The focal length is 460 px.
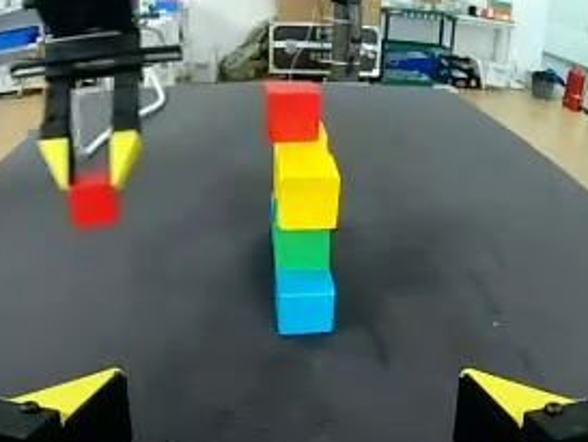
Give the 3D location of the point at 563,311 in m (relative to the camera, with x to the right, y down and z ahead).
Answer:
(0.179, 0.061, 0.261)

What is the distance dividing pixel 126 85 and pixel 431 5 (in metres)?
4.747

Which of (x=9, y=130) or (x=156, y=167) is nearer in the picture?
(x=156, y=167)

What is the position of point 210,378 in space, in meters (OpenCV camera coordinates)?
(-0.043, 0.080, 0.220)

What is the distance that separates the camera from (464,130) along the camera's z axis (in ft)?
1.889

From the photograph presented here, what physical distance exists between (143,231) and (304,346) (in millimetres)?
168

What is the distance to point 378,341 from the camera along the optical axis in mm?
245

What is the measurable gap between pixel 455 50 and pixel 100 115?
467.4 cm

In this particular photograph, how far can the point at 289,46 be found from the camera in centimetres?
382.9

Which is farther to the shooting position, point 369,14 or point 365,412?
point 369,14

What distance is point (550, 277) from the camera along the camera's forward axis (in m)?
0.296

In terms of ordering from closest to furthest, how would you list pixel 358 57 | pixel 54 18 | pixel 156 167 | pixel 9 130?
pixel 54 18 < pixel 156 167 < pixel 358 57 < pixel 9 130

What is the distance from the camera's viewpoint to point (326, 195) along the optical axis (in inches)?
8.80

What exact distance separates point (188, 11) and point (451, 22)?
105.83 inches

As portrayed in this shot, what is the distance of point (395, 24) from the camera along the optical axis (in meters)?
4.245

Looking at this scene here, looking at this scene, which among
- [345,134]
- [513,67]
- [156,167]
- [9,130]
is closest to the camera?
[156,167]

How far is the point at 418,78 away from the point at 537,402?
438.2 cm

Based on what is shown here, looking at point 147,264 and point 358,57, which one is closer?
point 147,264

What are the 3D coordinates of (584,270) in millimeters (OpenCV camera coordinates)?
(225, 39, 301)

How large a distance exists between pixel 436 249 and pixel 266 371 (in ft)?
0.550

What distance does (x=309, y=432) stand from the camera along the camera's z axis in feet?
0.632

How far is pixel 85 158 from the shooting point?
0.472m

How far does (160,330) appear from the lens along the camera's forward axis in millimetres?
248
